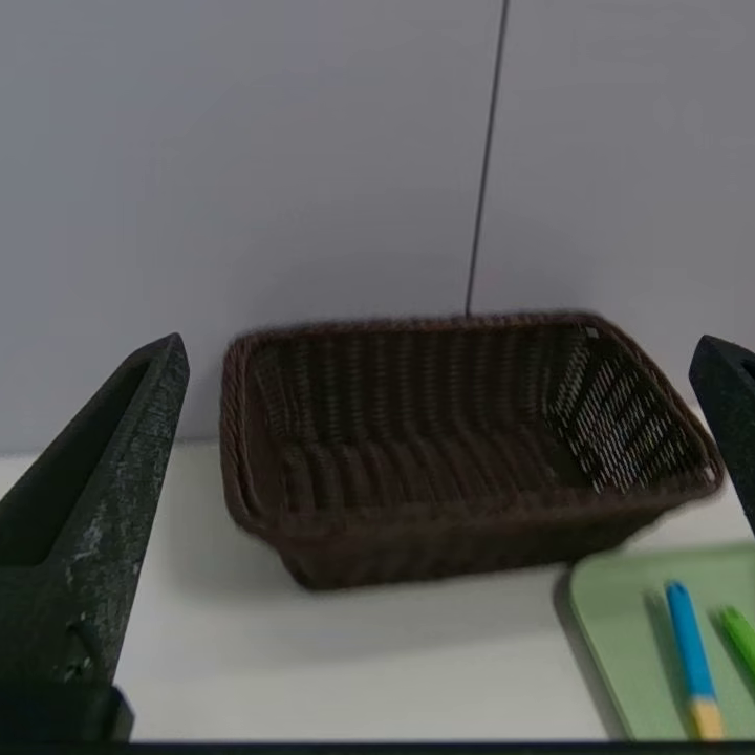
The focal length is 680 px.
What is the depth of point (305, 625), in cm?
42.0
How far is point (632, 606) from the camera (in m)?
0.433
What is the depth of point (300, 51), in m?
0.405
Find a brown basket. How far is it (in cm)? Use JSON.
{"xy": [452, 447], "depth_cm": 54.4}
